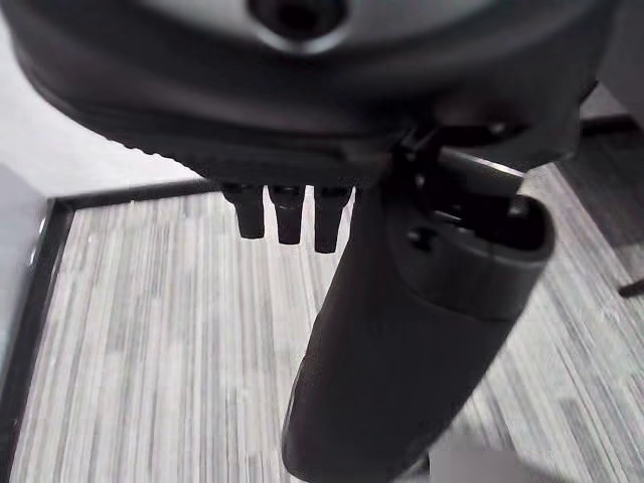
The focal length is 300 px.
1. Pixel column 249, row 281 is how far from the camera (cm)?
64.1 centimetres.
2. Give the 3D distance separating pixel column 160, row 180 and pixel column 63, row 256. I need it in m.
0.276 metres.
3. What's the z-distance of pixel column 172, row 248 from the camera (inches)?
27.0 inches.
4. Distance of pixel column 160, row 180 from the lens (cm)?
71.5 centimetres.
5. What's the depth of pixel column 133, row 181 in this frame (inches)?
27.7 inches.
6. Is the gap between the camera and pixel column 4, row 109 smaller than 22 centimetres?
No.
